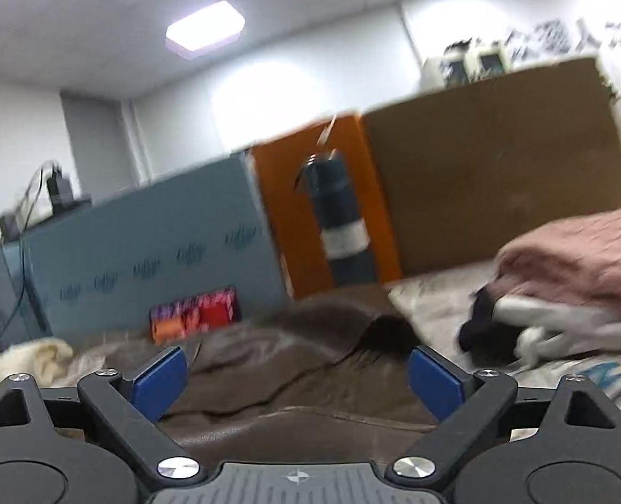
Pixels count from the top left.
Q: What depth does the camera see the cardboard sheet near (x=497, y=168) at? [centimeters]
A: 54
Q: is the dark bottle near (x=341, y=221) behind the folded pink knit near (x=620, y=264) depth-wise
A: yes
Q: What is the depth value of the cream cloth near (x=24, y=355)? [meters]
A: 0.56
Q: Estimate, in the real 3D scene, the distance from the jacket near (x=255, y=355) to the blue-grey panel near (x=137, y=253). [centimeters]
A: 32
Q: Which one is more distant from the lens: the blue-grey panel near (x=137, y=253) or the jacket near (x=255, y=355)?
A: blue-grey panel
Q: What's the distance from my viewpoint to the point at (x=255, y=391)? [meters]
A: 0.37
